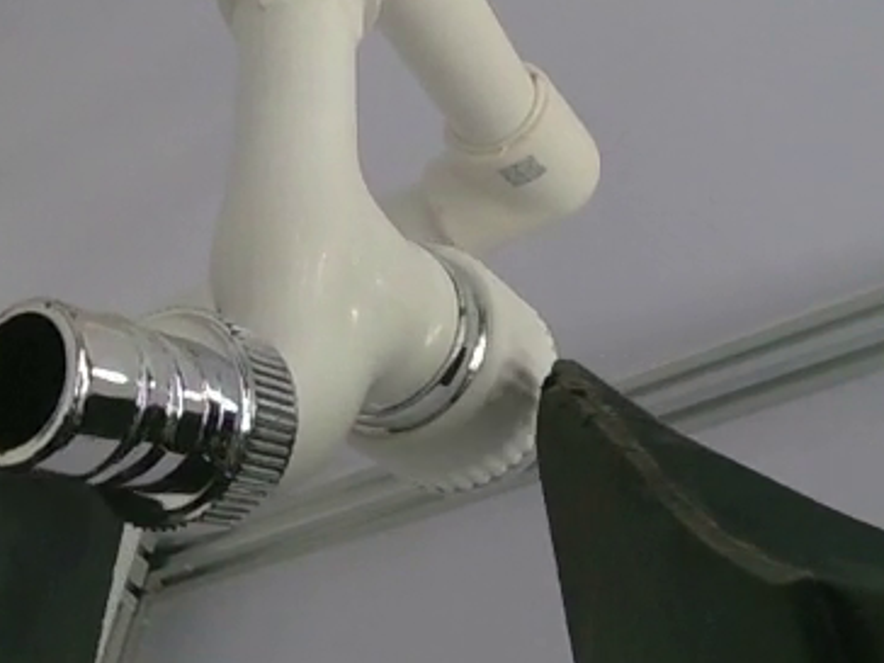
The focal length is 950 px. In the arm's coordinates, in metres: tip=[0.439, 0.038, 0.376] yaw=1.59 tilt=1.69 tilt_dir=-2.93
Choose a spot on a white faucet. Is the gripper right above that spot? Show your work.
White faucet: pixel (312, 261)
Going straight down, the gripper lands at: (333, 373)
Error right in the image ≈ -0.028 m
Error up in the image ≈ -0.011 m, after correcting for the viewing angle (in raw pixels, the point is above the landing spot)
Image right, in the arm's axes = (cos(yaw), sin(yaw)) = (cos(1.59), sin(1.59)) = (-0.019, 1.000)
Image up, in the arm's axes = (-sin(yaw), cos(yaw)) = (-1.000, -0.019)
Move = error right × image right + error up × image up = -0.028 × (-0.019, 1.000) + (-0.011) × (-1.000, -0.019) = (0.012, -0.028) m
Goal = tip + move = (0.439, 0.038) + (0.012, -0.028) = (0.451, 0.010) m
Length of the move = √(0.012² + (-0.028)²) = 0.030 m
Lined up (within 0.02 m)? 0.030 ≥ 0.02, so no
